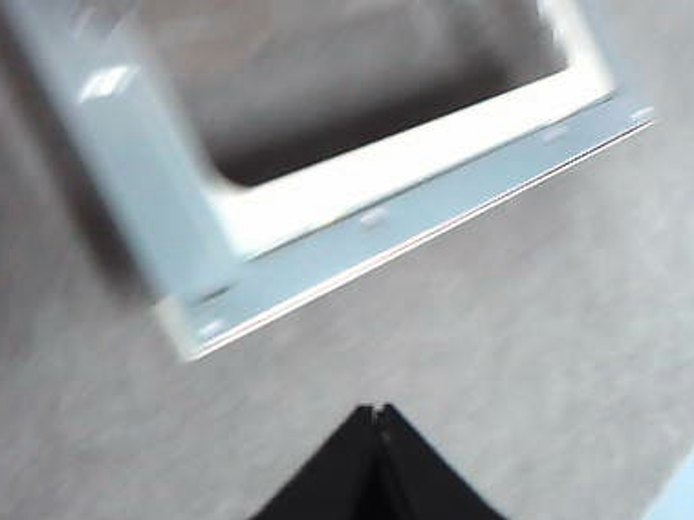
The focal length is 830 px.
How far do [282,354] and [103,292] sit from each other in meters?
0.071

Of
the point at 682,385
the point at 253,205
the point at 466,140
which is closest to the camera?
the point at 253,205

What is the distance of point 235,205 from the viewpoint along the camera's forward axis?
0.856ft

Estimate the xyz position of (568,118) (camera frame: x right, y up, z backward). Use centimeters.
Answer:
(10.1, 6.5, -37.8)

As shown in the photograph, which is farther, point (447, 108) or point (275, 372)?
point (447, 108)

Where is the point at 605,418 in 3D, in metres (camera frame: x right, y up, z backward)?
(0.132, -0.081, -0.420)

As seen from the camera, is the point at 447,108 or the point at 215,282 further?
the point at 447,108

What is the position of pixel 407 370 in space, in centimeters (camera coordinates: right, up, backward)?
(2.5, -4.6, -34.6)

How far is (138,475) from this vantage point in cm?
26.8

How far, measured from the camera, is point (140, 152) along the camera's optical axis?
247mm

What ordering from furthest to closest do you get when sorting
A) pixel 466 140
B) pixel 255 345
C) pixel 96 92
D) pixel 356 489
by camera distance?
1. pixel 466 140
2. pixel 255 345
3. pixel 96 92
4. pixel 356 489

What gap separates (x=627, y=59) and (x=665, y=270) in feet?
0.434

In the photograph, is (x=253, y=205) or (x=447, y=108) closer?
(x=253, y=205)

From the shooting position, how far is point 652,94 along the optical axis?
51.6 cm

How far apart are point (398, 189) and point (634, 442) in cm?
21.9

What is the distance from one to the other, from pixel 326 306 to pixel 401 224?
0.052 metres

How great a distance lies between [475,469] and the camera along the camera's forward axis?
1.173 ft

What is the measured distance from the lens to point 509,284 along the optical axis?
0.397m

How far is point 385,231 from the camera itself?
0.292 meters

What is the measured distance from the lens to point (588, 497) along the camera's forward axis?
399 millimetres

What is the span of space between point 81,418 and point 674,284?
0.355 m

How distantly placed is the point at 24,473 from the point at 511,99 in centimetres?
24.0

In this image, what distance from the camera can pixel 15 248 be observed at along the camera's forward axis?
0.860ft
